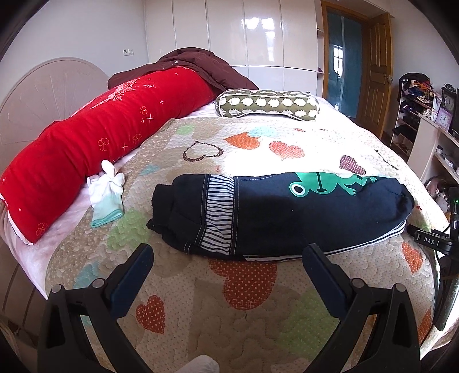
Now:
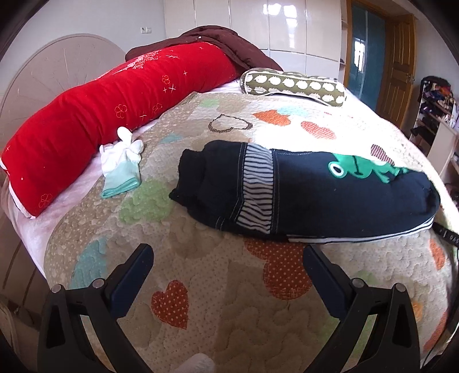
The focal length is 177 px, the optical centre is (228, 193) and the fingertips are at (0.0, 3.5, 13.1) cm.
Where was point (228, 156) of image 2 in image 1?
[193, 188]
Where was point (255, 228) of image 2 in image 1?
[216, 251]
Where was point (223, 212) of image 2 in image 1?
[189, 238]
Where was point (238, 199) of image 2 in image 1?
[201, 226]
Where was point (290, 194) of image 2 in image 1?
[249, 218]
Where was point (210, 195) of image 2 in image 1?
[177, 224]
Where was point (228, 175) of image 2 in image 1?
[193, 206]
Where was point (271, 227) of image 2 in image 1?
[230, 249]
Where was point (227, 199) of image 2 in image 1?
[192, 227]
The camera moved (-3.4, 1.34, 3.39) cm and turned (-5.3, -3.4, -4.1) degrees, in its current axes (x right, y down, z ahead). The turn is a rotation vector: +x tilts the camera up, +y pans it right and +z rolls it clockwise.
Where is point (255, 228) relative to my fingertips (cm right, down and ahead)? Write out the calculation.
Same point in image 1: (216, 251)
Lens distortion: small
With the camera's turn undone = (216, 251) rotated by (5.3, 3.4, 4.1) degrees = (223, 233)
Shift in x = 223 - 255 = -32 px
Pixels from centre = 223 - 228 = -5 px
Depth = (focal length · move right - pixels from centre · move ahead) / shift = (177 · (-3.4) - (-5) · 3.39) / (-32) = (-601.8 - (-16.95)) / (-32) = -584.85 / (-32) = 18.3 cm
Right of the camera ≈ 2.9 cm
Down from the camera ≈ 3.8 cm
Offset = (right, down, depth) - fingertips = (2.9, 3.8, 18.3) - (0.0, 3.5, 13.1) = (2.9, 0.3, 5.2) cm
Would closing now pinch that exact spot? no
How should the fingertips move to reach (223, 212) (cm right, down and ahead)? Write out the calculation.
Same point in image 1: (189, 238)
Lens distortion: too large to triangulate
Depth by eye ≈ 18.4 cm
Right of the camera = (x - centre x) · depth / focal length = (223 - 228) · 18.4 / 177 = -0.5 cm
Down from the camera = (y - centre y) · depth / focal length = (212 - 193) · 18.4 / 177 = 2.0 cm
Offset = (right, down, depth) - fingertips = (-0.5, 2.0, 18.4) - (0.0, 3.5, 13.1) = (-0.5, -1.5, 5.3) cm
Would closing now pinch that exact spot? no
